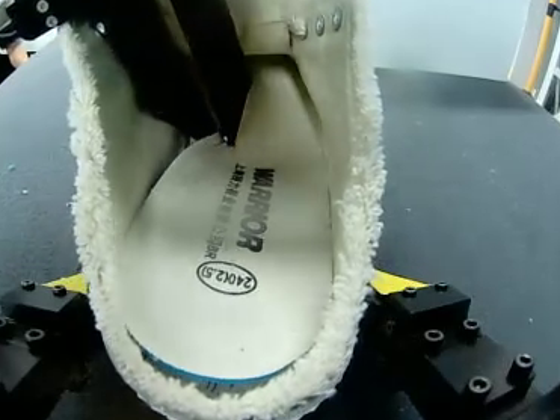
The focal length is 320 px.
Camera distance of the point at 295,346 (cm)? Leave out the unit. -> 7.8
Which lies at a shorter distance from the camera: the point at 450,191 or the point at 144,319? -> point at 144,319
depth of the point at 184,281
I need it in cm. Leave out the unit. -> 9.0
